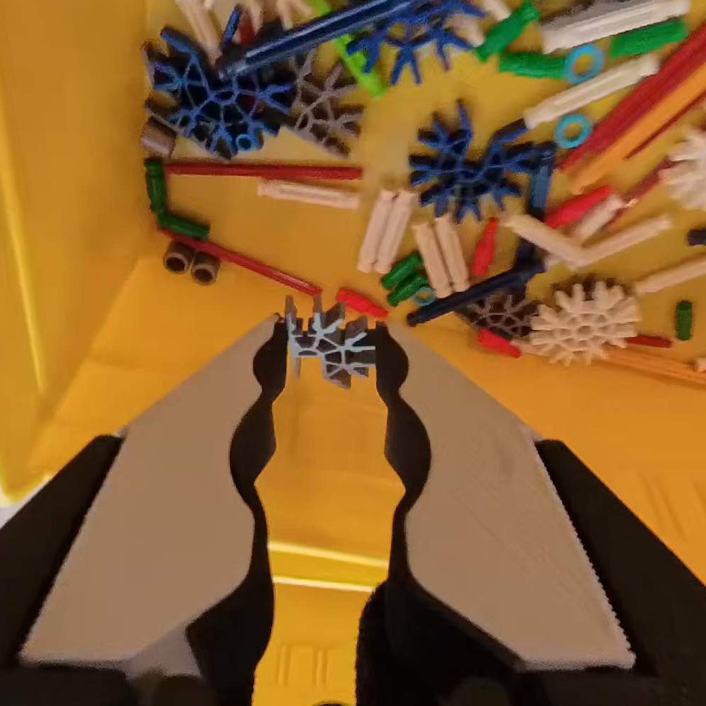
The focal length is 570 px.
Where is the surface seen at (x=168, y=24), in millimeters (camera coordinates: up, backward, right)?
(87, -158, -50)

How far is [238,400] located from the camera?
0.103 m

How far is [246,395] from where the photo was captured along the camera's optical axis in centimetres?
10.4

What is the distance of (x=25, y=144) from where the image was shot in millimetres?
113

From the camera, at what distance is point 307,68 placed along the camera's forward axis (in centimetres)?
15.9

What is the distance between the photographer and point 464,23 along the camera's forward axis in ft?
0.497

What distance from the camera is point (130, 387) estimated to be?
17.7cm

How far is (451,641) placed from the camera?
0.221ft

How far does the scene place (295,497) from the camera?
168mm

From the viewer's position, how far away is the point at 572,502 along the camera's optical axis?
83 mm
